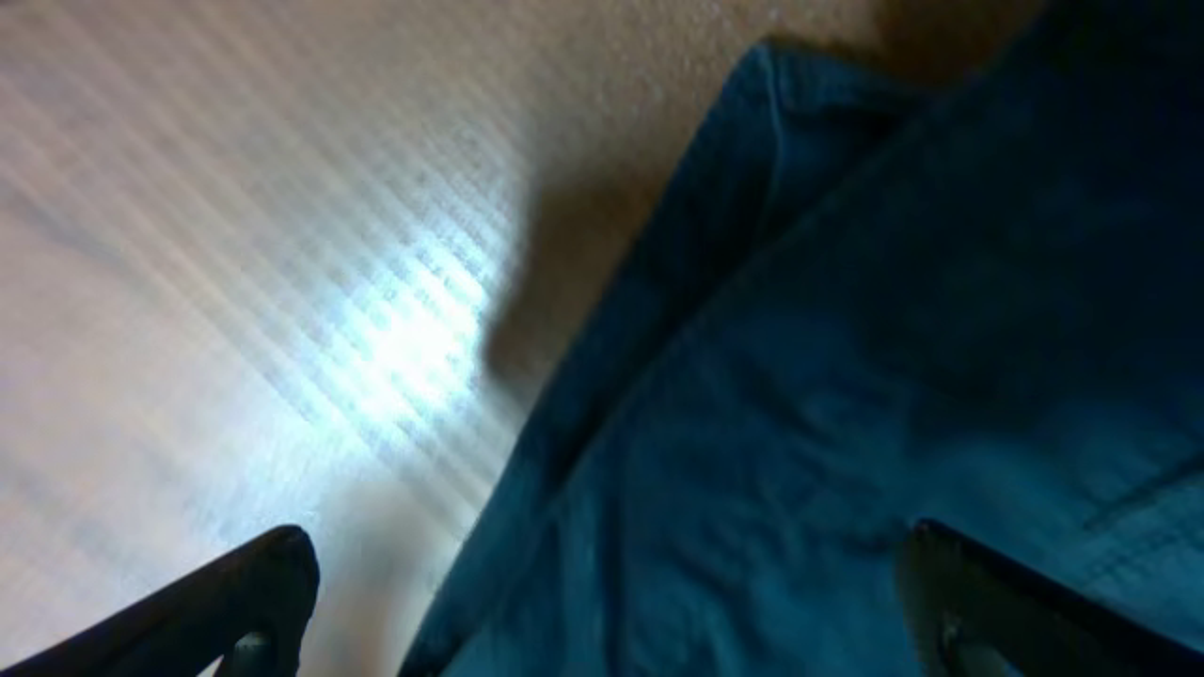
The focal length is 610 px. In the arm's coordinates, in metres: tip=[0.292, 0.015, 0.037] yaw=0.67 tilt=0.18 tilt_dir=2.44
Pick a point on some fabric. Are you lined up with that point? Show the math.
Fabric: pixel (885, 350)
Going straight down, the gripper lands at: (609, 426)
Gap right in the image ≈ 0.060 m
Gap up in the image ≈ 0.020 m
Image right, in the arm's axes = (cos(yaw), sin(yaw)) = (cos(0.67), sin(0.67)) = (0.784, 0.621)
Image up, in the arm's axes = (-sin(yaw), cos(yaw)) = (-0.621, 0.784)
Move = gap right × image right + gap up × image up = 0.060 × (0.784, 0.621) + 0.020 × (-0.621, 0.784) = (0.035, 0.053) m
New position = tip + move = (0.292, 0.015) + (0.035, 0.053) = (0.327, 0.068) m
Length of the move = √(0.035² + 0.053²) = 0.064 m
Lined up (within 0.02 m)? 0.064 ≥ 0.02, so no
